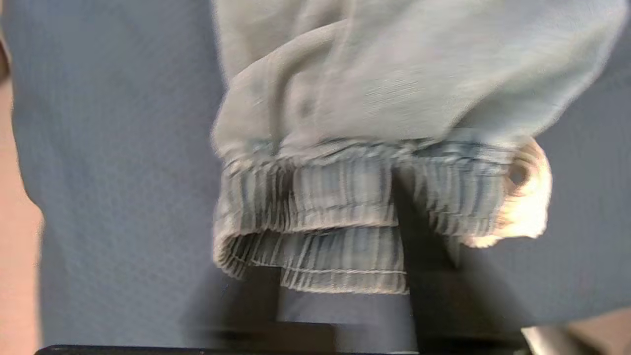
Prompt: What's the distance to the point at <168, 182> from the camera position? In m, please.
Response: 0.236 meters or so.

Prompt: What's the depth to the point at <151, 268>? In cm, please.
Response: About 23.4 centimeters from the camera.

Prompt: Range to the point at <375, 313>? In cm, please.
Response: About 25.2 centimeters from the camera.

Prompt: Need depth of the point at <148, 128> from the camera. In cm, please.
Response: Approximately 23.4 centimeters.

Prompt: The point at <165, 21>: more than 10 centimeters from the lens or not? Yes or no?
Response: yes

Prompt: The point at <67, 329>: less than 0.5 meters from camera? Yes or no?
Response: yes

